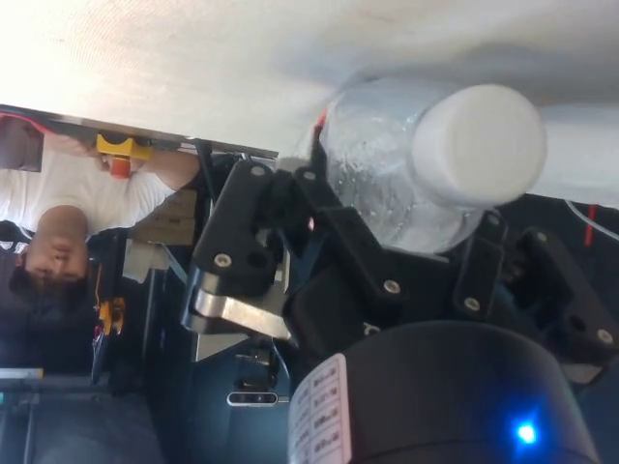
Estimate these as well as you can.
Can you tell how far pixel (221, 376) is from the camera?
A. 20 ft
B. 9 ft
B
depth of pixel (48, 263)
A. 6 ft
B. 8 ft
A
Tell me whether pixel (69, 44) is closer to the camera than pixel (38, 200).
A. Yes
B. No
A
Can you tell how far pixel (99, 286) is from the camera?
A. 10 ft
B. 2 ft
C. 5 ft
A
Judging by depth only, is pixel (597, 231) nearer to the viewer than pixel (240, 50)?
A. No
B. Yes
A
